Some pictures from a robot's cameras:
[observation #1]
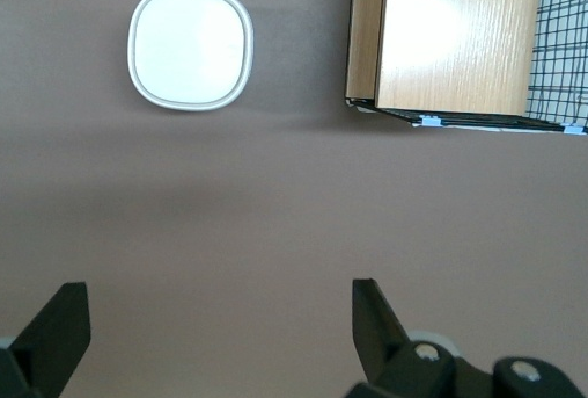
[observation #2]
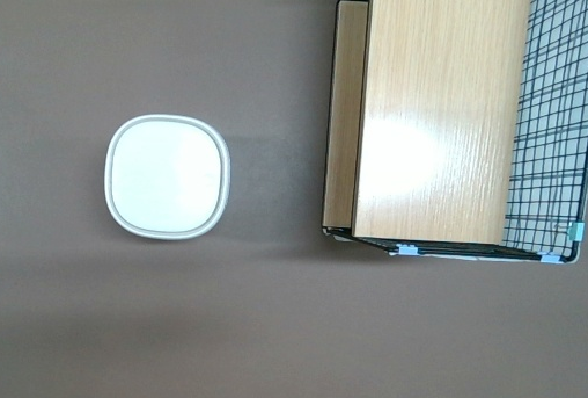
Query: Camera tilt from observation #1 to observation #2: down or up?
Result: Up
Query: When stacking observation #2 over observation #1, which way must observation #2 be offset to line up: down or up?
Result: Up
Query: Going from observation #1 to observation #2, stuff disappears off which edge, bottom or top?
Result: Bottom
